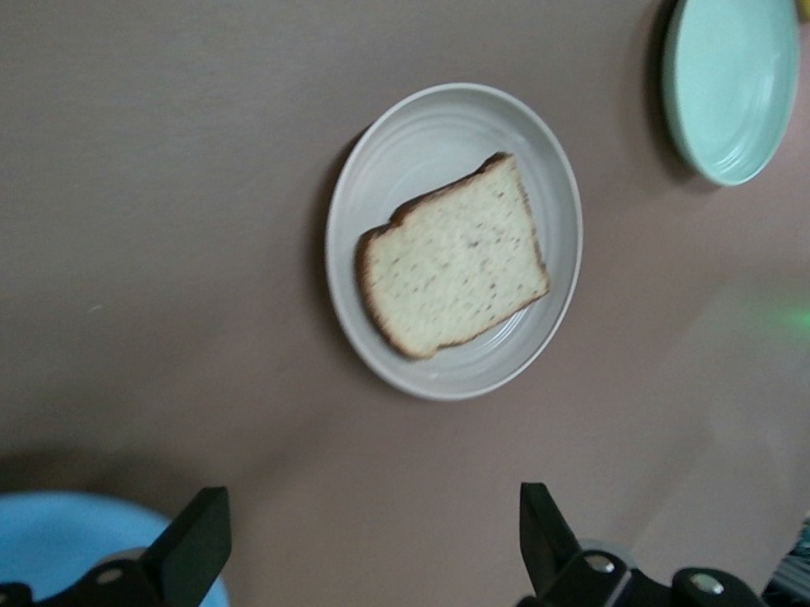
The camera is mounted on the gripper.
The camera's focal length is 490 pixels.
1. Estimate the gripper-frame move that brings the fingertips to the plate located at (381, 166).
0.6 cm to the left, 13.6 cm up, 14.2 cm forward
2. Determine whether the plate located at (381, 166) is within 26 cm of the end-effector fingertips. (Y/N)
Y
